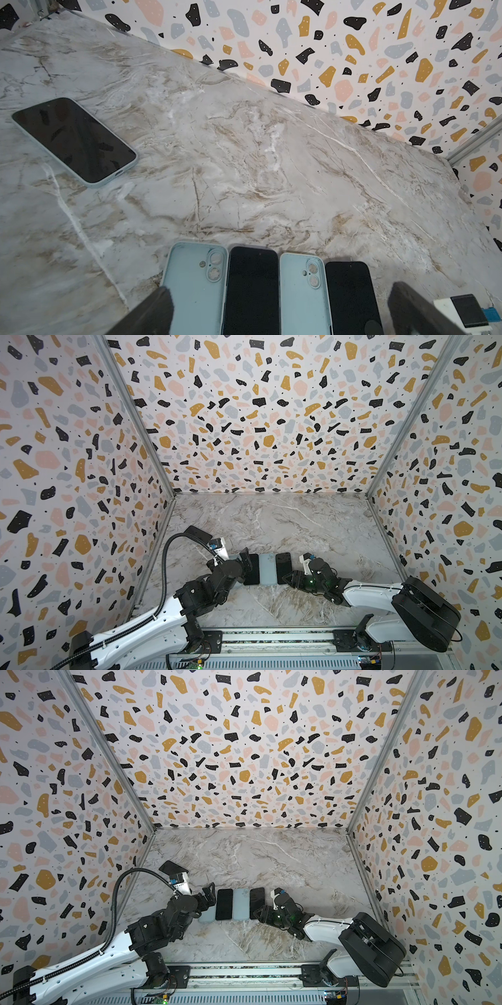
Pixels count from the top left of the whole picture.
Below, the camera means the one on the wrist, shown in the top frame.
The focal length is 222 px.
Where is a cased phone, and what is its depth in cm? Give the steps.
Position in the image: (75, 142)
Opposite edges: (33, 105), (119, 175)
Span in the image = sqrt((119 - 33)**2 + (175 - 105)**2) = 111 px
True span ~ 15.7 cm
Depth = focal length * true span / span in the image = 222 * 15.7 / 111 = 31.4 cm
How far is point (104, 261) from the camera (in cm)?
25.5
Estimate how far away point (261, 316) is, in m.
0.28
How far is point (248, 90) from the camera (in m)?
0.55
